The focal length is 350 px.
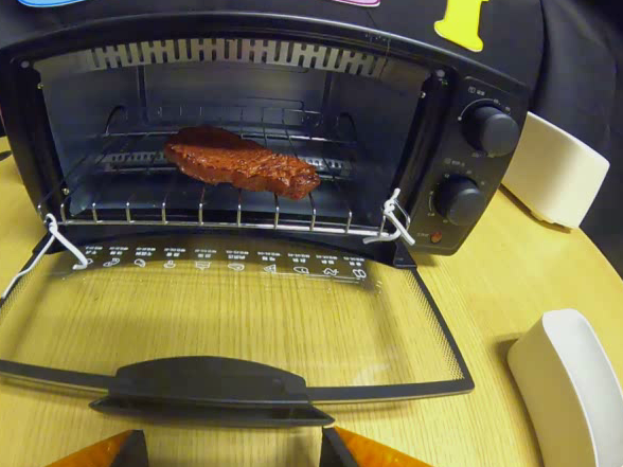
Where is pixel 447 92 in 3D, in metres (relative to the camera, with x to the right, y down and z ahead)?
(0.087, -0.101, 0.184)

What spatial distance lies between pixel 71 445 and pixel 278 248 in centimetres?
20.4

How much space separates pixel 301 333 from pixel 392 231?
9.7cm

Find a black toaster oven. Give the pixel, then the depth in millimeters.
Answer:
(476,94), 182 millimeters

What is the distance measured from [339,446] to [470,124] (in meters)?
0.211

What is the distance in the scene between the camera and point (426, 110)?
7.63 inches

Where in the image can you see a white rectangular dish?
[573,401]

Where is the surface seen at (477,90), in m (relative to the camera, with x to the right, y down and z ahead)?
(0.108, -0.106, 0.180)

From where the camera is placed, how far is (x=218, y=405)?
113mm

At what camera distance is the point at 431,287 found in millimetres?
261

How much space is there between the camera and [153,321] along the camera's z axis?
182mm

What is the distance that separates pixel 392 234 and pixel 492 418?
151 millimetres

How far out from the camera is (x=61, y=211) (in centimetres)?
18.8

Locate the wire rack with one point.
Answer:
(137, 205)

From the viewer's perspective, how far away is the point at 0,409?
0.105 m

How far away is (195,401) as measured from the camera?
111mm

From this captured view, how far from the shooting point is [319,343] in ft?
0.636

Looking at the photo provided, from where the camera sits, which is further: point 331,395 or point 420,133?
point 420,133

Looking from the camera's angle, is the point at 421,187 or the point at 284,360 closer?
the point at 284,360

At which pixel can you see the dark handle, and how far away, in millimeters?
(213, 389), 116 millimeters

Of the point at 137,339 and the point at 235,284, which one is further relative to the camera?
the point at 235,284
